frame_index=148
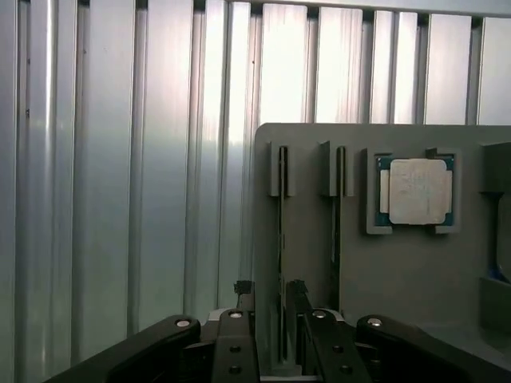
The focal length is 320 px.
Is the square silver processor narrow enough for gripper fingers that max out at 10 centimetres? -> yes
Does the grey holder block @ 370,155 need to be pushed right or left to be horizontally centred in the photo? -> left
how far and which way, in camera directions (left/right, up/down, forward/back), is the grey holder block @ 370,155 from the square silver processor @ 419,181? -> 3.2 centimetres to the left; 1.7 centimetres up; 0.3 centimetres forward
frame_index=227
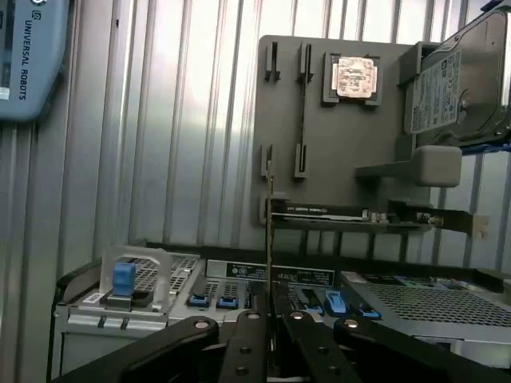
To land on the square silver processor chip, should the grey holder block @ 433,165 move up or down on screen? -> up
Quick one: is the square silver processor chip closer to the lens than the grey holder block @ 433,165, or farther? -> farther
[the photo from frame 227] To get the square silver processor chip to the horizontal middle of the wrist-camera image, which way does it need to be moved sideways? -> left
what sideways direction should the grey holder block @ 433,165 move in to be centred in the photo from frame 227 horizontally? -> left
